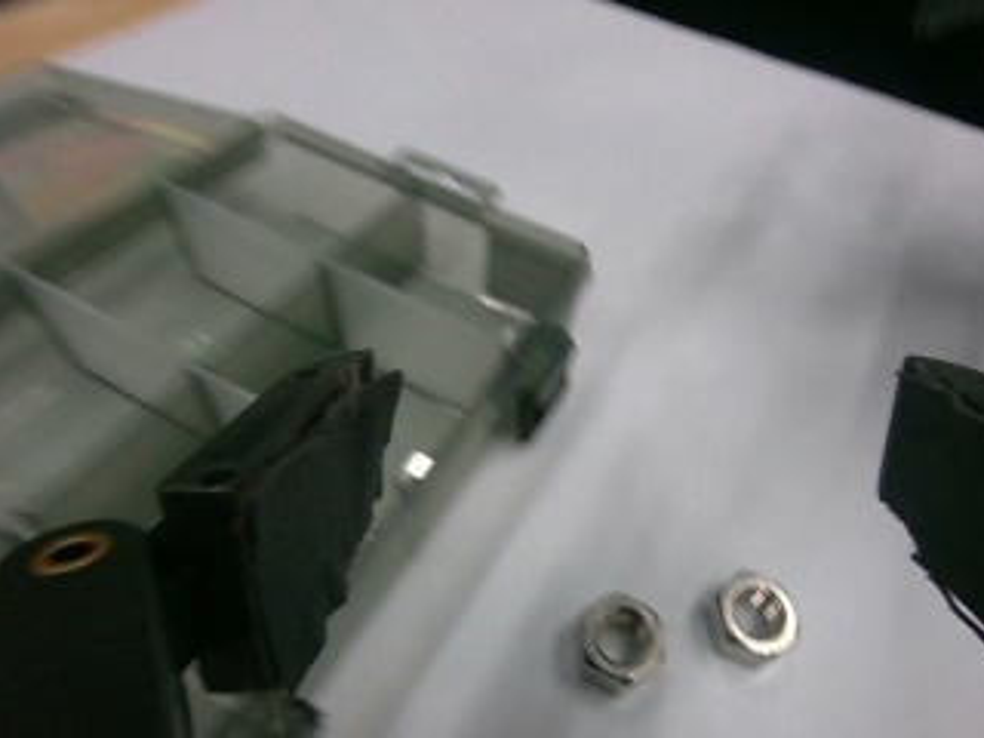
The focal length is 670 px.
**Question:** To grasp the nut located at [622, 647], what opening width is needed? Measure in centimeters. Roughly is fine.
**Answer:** 2 cm

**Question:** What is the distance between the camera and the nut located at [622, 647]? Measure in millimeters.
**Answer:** 173 mm

